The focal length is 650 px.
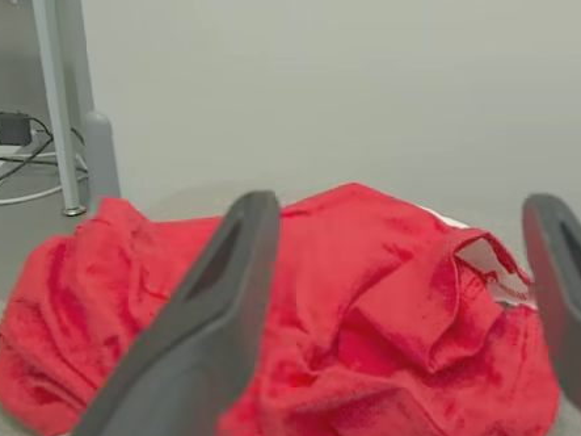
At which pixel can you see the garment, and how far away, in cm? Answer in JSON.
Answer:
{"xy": [369, 332], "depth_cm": 27.9}

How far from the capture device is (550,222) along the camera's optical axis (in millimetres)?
91

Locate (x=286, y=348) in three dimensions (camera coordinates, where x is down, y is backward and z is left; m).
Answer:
(0.049, -0.248, 0.000)

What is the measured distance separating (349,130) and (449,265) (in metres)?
0.524

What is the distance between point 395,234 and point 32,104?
1538mm

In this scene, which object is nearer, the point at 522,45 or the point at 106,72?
the point at 522,45

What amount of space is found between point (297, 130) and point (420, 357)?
0.600 meters

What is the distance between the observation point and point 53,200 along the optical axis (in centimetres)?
128.8

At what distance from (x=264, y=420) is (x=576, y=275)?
0.165 m

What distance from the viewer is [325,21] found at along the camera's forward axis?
0.741 meters

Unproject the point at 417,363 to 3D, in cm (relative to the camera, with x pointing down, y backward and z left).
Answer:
(5.7, -25.3, -5.1)

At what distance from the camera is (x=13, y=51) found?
2094 millimetres

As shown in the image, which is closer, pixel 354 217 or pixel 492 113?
pixel 354 217

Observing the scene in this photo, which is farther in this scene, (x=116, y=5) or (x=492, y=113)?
(x=116, y=5)

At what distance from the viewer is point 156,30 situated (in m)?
0.860

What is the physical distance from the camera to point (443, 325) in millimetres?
260

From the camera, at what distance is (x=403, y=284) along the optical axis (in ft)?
0.950

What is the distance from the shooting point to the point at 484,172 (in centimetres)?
73.0
